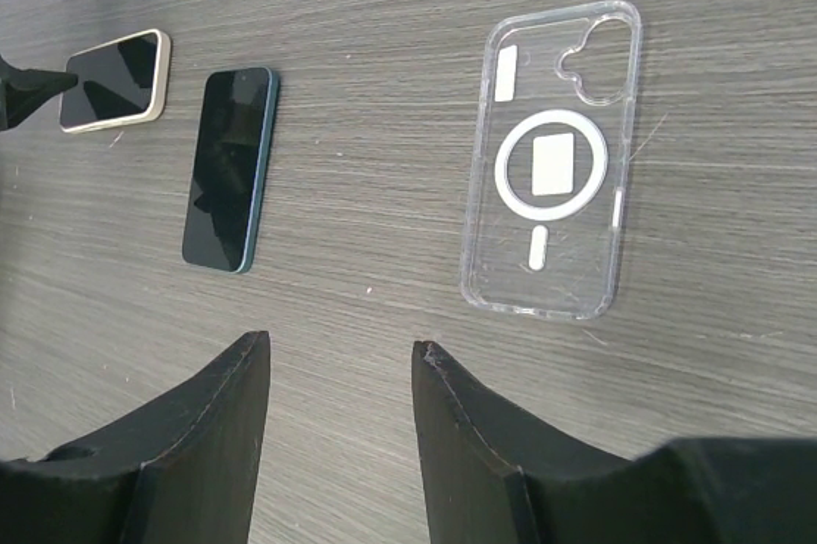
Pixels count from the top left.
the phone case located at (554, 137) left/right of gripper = right
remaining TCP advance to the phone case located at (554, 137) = 16 cm
